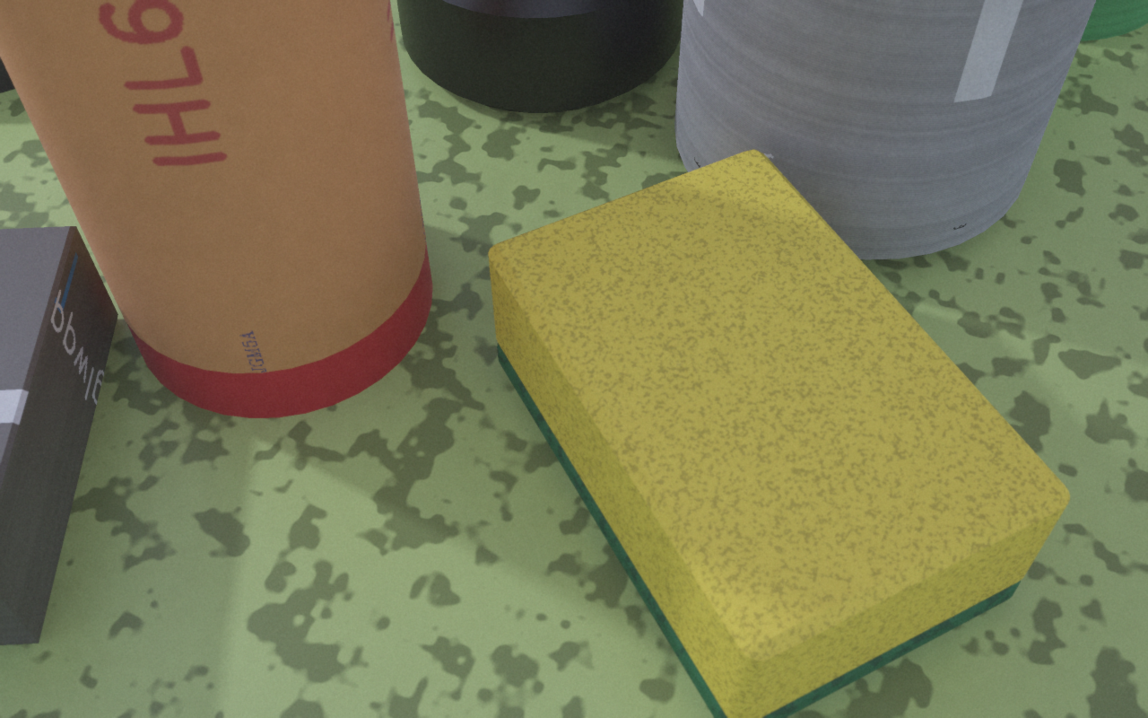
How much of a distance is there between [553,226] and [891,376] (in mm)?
68

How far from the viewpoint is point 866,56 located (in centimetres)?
21.8

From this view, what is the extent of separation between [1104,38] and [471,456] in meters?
0.206

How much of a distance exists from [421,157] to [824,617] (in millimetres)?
160

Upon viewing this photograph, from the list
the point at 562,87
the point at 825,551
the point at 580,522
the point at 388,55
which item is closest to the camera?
the point at 825,551

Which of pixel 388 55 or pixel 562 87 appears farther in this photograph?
pixel 562 87

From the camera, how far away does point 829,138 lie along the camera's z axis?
23.5 cm

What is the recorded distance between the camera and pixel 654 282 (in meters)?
0.216

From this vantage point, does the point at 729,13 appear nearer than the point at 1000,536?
No

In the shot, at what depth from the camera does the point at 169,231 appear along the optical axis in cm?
19.9

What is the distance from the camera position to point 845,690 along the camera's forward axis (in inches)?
8.04

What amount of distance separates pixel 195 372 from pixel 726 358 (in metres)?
0.103

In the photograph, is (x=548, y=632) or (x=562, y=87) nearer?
(x=548, y=632)

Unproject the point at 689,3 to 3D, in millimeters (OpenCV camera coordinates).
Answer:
(24, -74, 249)

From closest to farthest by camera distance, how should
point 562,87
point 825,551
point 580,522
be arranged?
point 825,551 < point 580,522 < point 562,87

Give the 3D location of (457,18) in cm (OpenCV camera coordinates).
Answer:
(-2.7, -7.9, 27.7)

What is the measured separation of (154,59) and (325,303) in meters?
0.061

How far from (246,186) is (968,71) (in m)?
0.131

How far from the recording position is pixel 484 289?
0.858ft

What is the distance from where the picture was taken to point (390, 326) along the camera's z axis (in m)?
0.239

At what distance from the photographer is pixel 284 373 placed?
23.0cm

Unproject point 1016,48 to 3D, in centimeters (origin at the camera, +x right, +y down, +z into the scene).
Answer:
(8.1, -5.7, 21.9)

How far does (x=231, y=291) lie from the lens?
0.690 ft
